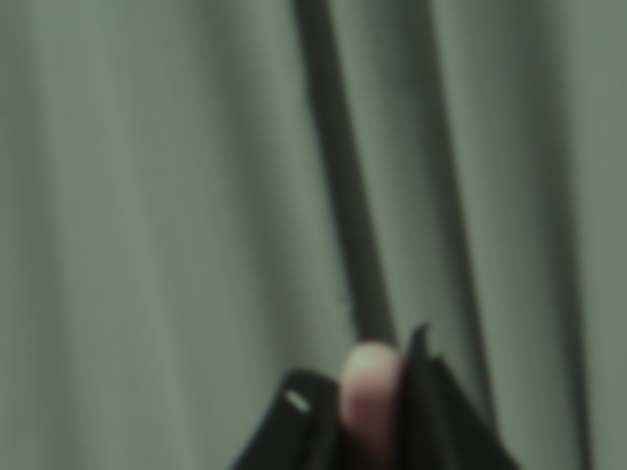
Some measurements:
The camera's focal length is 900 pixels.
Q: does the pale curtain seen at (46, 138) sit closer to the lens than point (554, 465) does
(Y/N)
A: N
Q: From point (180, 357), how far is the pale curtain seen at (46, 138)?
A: Approximately 20.6 cm
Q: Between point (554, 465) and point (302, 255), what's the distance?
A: Approximately 22.7 cm
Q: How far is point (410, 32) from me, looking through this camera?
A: Approximately 57.7 cm
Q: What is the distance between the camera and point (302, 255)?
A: Approximately 66.0 cm
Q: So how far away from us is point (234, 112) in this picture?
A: Approximately 65.1 cm
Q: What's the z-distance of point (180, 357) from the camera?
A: Approximately 72.8 cm
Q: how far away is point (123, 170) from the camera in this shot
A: Approximately 70.8 cm
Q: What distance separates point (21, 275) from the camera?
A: Approximately 78.5 cm
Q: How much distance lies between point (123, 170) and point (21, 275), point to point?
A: Approximately 15.2 cm
